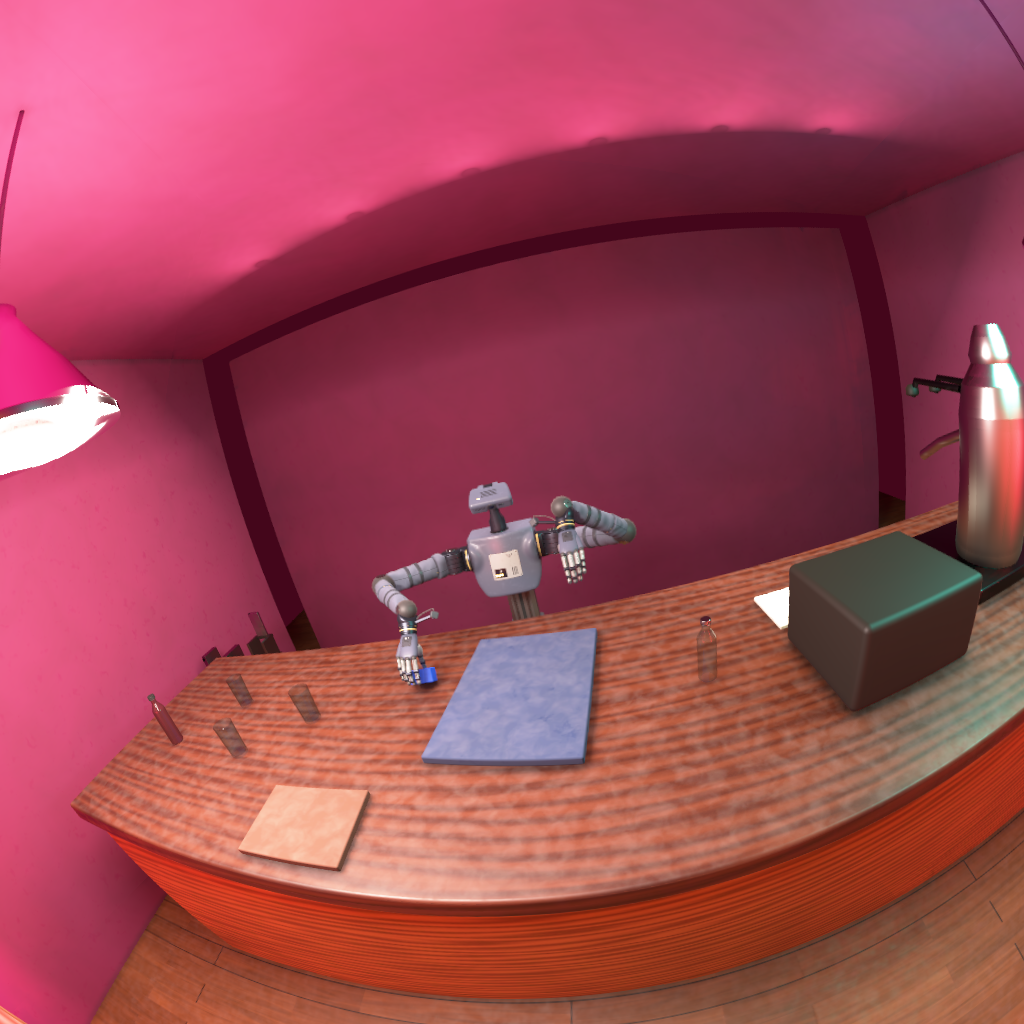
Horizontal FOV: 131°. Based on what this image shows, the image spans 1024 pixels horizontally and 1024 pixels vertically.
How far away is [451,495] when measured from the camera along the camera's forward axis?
376.9cm

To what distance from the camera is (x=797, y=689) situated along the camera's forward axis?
0.959m

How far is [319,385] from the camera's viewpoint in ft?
11.734

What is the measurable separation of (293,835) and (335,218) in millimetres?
2354

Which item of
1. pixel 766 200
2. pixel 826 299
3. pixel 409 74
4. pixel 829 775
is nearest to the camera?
pixel 829 775

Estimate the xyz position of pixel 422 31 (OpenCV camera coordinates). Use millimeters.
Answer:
(-235, -1260, 672)

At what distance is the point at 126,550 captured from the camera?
6.699 ft

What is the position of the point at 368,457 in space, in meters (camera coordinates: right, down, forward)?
(-1.238, -0.470, 3.722)

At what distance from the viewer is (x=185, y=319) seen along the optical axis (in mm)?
2070

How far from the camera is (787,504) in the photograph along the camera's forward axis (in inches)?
142.01

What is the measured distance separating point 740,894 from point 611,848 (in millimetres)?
415

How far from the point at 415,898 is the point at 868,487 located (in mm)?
4822

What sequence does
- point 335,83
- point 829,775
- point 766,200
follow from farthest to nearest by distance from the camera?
point 766,200
point 335,83
point 829,775

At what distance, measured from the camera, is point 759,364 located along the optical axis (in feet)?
10.854

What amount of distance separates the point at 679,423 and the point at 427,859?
3.488m

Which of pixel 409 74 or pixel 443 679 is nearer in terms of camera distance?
pixel 409 74

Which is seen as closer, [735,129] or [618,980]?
[618,980]

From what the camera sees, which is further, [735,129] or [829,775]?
[735,129]

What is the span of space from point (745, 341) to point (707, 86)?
2.577m

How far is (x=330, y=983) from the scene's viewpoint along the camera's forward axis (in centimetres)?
103.4

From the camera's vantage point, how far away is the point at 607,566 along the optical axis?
3.856m

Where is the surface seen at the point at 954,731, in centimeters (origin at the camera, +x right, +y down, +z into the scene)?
(101.6, 50.4, 57.8)

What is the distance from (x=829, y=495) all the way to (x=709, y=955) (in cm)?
396.6
